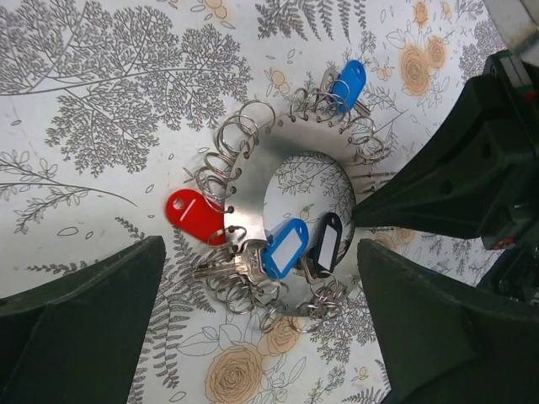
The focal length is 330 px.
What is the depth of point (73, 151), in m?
0.16
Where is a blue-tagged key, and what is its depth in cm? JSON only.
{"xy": [287, 247], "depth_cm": 21.2}
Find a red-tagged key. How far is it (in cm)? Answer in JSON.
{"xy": [188, 210], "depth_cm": 18.4}
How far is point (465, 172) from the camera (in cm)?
16.3
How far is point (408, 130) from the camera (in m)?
0.29
